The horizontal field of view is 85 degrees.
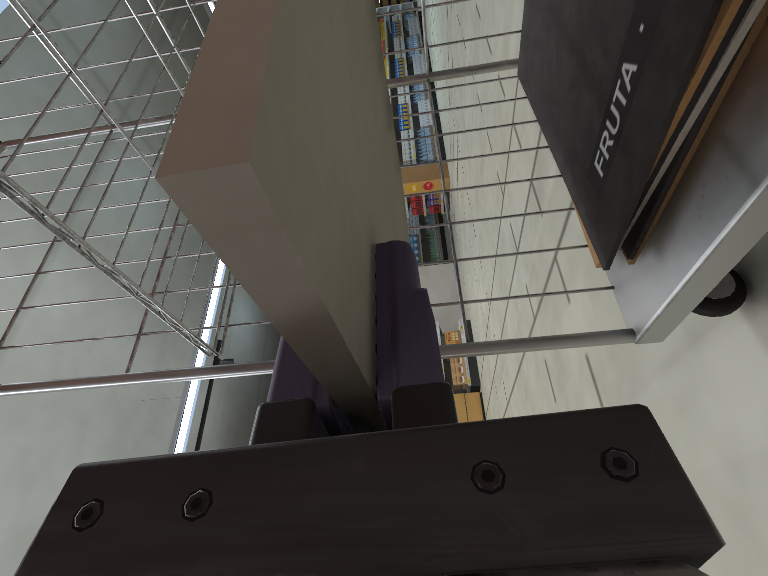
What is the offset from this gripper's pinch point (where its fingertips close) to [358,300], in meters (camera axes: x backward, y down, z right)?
(0.053, 0.001, -0.001)

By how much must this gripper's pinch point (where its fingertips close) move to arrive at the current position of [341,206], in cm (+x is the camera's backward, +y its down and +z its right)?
(5.8, -1.6, -0.4)

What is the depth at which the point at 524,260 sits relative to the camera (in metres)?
2.033

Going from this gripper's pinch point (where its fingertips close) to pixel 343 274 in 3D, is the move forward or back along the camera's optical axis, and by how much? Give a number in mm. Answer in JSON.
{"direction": "back", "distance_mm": 65}

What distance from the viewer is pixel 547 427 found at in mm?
62

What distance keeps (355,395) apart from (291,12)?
6.3 centimetres

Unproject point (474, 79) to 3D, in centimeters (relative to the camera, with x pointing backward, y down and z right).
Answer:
(-299.5, -150.0, 65.1)

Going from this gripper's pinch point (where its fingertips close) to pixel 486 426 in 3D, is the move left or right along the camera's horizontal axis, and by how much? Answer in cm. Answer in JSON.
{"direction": "right", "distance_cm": 2.0}

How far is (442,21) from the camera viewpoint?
195.20 inches

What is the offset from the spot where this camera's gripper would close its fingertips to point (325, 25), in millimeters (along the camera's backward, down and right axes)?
(47, -55, -8)

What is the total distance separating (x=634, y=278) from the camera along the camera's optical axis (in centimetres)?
61.6

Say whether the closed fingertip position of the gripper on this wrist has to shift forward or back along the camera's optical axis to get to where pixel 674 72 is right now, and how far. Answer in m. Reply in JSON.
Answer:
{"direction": "forward", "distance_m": 0.266}

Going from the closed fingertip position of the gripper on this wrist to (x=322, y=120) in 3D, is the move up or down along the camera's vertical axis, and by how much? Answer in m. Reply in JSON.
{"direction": "up", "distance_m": 0.029}

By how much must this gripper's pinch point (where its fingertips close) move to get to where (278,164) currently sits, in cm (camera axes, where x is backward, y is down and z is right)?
(9.1, -1.4, -0.6)

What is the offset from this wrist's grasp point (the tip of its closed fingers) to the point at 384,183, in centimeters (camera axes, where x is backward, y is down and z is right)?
(-8.0, -5.5, 0.4)

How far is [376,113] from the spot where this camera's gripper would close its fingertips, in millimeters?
135

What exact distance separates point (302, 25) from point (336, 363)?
51 mm

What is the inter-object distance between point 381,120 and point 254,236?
0.841 feet

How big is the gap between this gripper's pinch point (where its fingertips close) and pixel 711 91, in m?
0.451

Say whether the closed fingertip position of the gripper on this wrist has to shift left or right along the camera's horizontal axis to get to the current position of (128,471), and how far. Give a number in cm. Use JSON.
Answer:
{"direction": "left", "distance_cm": 3.8}
